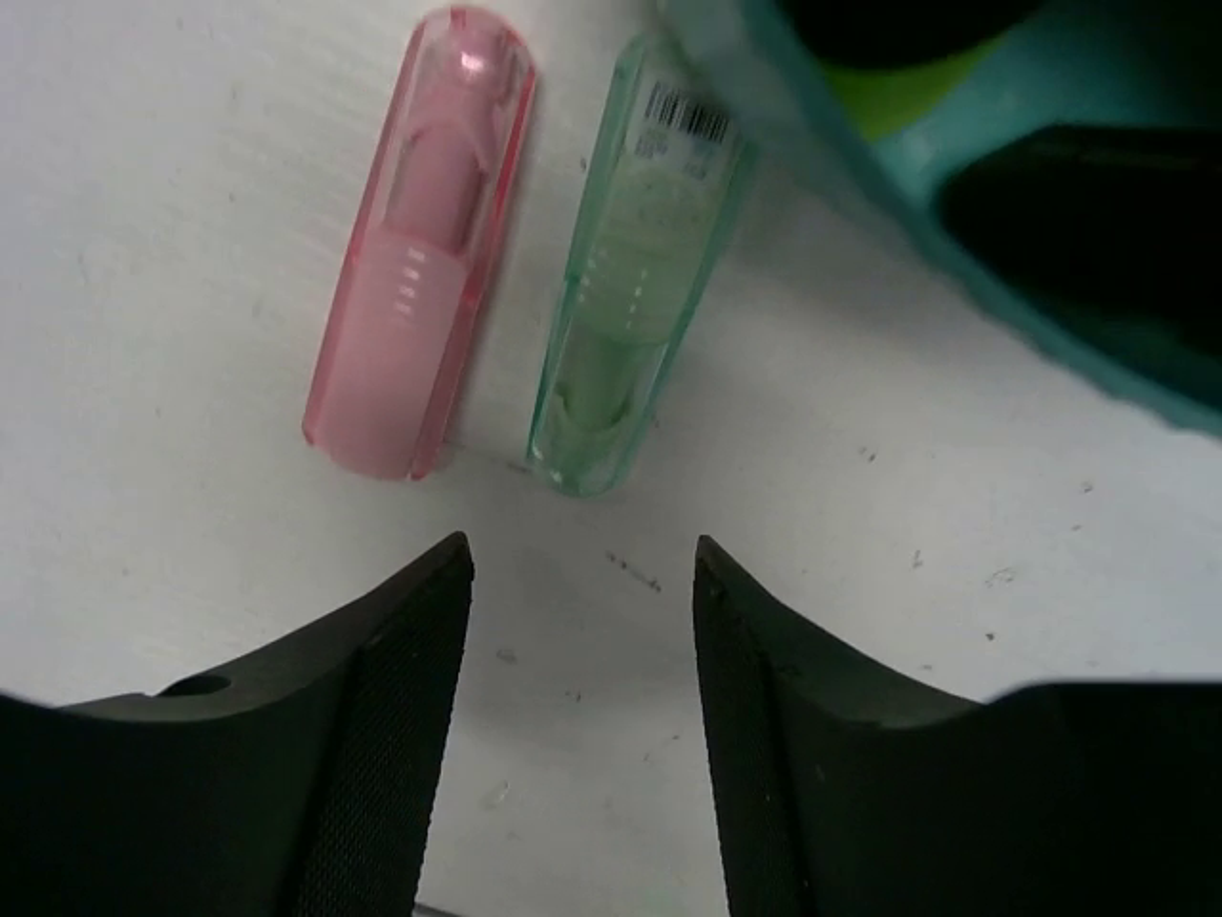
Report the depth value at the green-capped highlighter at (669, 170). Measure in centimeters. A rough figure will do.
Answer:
about 13 centimeters
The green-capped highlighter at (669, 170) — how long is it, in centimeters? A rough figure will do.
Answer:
about 8 centimeters
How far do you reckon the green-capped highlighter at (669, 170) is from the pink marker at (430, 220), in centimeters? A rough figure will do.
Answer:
about 4 centimeters
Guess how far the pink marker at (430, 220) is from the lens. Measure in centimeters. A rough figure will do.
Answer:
about 13 centimeters
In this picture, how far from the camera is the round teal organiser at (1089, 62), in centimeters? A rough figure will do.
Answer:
about 11 centimeters
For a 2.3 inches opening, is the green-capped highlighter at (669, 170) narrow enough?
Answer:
yes
